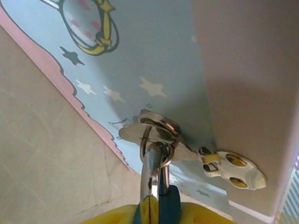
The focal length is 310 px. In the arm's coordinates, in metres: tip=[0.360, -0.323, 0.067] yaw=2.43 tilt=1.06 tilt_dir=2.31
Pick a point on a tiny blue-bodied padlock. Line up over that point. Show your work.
Tiny blue-bodied padlock: pixel (157, 211)
Where the gripper would land: (47, 170)
Gap right in the picture ≈ -0.010 m (measured parallel to the ground, though from here the point appears right of the landing spot)
Gap up in the picture ≈ 0.019 m (measured parallel to the ground, though from here the point appears below the landing spot)
Picture right, in the arm's axes = (cos(yaw), sin(yaw)) = (cos(2.43), sin(2.43)) = (-0.757, 0.653)
Picture up, in the arm's axes = (-sin(yaw), cos(yaw)) = (-0.653, -0.757)
Move = gap right · picture right + gap up · picture up = -0.010 · (-0.757, 0.653) + 0.019 · (-0.653, -0.757) = (-0.005, -0.021) m
Target = tip + move = (0.360, -0.323) + (-0.005, -0.021) = (0.355, -0.344) m
Distance to move = √((-0.005)² + (-0.021)²) = 0.022 m
Lined up before moving (within 0.02 m)? 0.022 ≥ 0.02, so no
